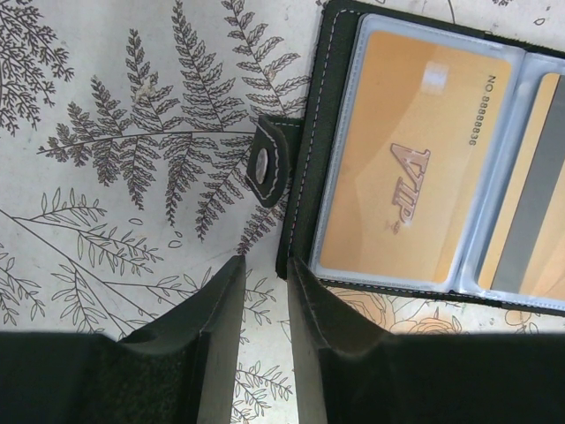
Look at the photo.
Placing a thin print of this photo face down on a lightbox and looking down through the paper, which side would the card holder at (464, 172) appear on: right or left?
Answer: left
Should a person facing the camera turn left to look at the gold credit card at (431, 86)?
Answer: yes
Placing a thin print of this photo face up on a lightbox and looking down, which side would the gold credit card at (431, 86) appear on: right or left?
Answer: right
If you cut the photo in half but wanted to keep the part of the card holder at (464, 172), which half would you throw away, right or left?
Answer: left
